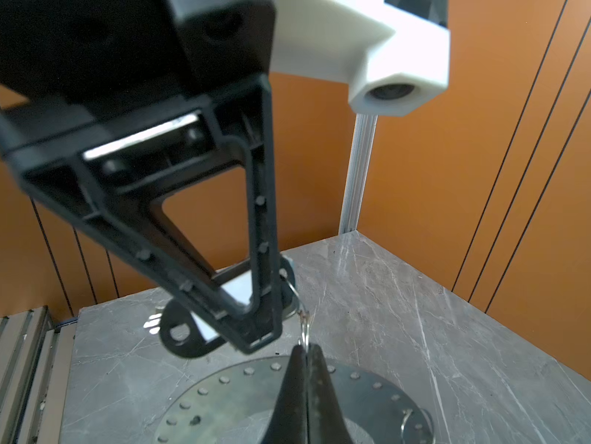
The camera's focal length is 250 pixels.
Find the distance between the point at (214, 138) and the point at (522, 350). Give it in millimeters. My estimate is 635 millimeters.
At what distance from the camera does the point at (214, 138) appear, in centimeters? Close to 6.9 centimeters.
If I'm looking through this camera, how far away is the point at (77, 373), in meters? 0.369 meters or so.
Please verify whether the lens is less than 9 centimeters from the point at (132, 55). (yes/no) yes
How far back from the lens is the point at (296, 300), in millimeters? Somewhere near 98 millimeters.
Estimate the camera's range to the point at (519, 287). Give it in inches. I'd say 18.4 inches.
